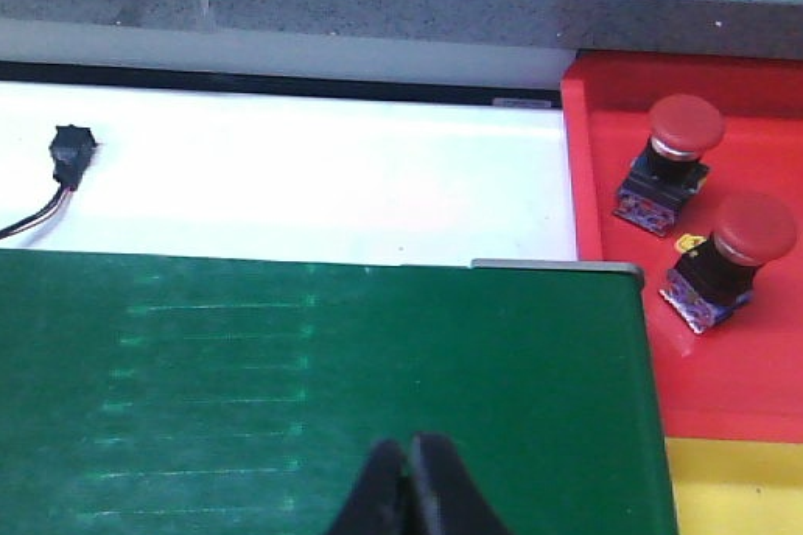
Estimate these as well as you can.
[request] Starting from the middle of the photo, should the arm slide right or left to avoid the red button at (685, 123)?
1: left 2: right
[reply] 1
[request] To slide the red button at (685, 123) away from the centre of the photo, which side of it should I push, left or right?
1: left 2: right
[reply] 1
